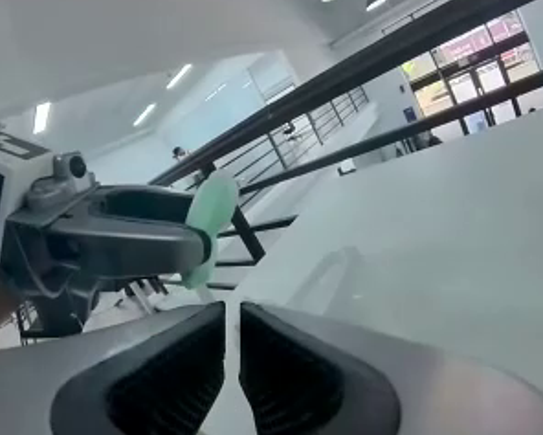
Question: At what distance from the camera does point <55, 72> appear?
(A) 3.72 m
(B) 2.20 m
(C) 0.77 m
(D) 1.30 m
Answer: B

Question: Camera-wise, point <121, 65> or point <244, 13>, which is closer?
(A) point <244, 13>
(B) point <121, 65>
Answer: B

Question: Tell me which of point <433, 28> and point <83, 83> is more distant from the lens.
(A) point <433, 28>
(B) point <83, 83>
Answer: B

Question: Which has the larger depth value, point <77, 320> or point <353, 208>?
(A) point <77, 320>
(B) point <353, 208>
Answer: B

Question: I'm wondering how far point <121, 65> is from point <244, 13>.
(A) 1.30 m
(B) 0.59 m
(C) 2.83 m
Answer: C

